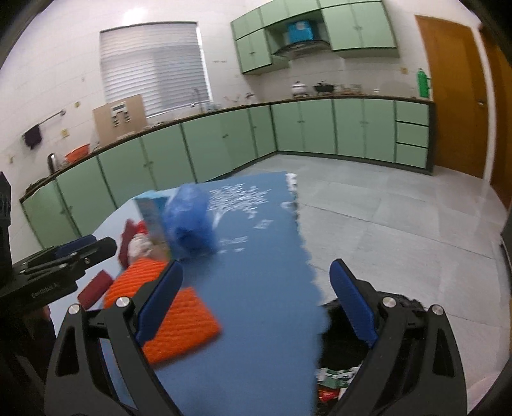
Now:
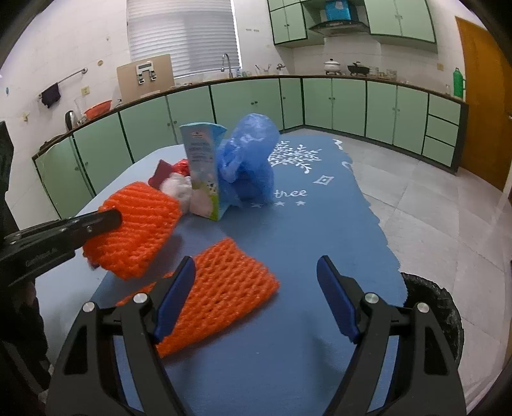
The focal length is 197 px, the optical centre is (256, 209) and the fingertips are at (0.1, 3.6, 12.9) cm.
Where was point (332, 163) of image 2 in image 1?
[276, 204]
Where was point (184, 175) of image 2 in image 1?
[145, 234]
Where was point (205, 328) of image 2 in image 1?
[165, 353]
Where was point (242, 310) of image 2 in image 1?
[191, 343]
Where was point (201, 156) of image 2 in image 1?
[152, 221]
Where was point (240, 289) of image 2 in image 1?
[189, 328]
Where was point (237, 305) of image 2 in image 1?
[188, 340]
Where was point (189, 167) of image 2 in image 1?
[147, 228]
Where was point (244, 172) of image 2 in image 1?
[185, 231]
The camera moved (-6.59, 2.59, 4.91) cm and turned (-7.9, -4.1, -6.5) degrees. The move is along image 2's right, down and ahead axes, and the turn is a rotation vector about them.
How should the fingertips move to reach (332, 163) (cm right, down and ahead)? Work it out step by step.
Match in image 1: (276, 204)
Lens distortion: too large to triangulate
Depth by eye ≈ 32.2 cm
Right of the camera ≈ 13.4 cm
Down from the camera ≈ -8.2 cm
Offset = (right, down, depth) − fingertips = (13.4, -8.2, 32.2) − (0.1, 3.6, 12.9) = (13.3, -11.8, 19.3) cm
Between the fingers? no
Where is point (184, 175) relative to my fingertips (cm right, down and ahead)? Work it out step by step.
Match in image 1: (145, 234)
Lens distortion: too large to triangulate
Depth by eye ≈ 27.3 cm
Right of the camera ≈ -10.8 cm
Down from the camera ≈ -5.0 cm
Offset = (right, down, depth) − fingertips = (-10.8, -5.0, 27.3) − (0.1, 3.6, 12.9) = (-10.9, -8.6, 14.4) cm
Between the fingers? no
